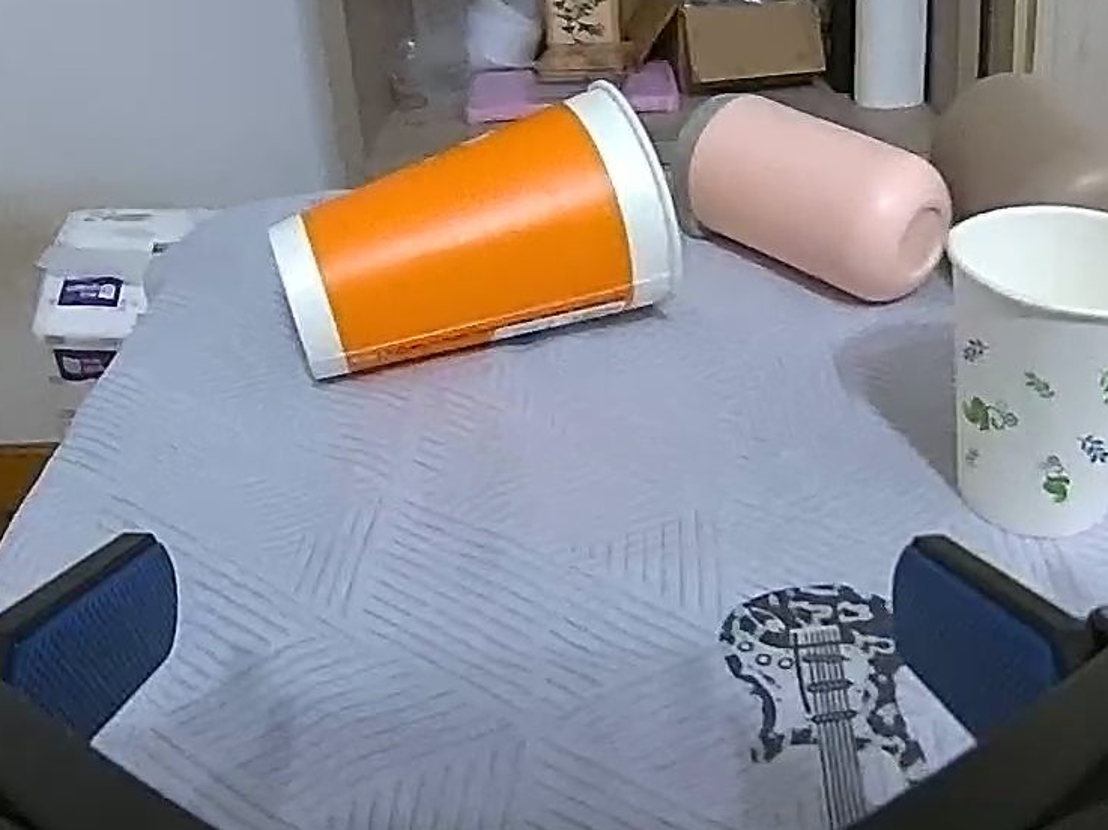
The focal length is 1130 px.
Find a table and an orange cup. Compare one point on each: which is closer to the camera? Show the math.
Table: pixel (450, 499), depth: about 34.8 cm
Orange cup: pixel (475, 256), depth: about 39.4 cm
Compare the depths: 34.8 < 39.4
Answer: table
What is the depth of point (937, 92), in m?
0.868
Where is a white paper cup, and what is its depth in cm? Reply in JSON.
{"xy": [1069, 364], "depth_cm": 27.4}
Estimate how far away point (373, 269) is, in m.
0.390
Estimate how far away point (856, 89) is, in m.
0.907
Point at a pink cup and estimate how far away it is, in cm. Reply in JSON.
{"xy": [814, 214], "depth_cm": 43.2}
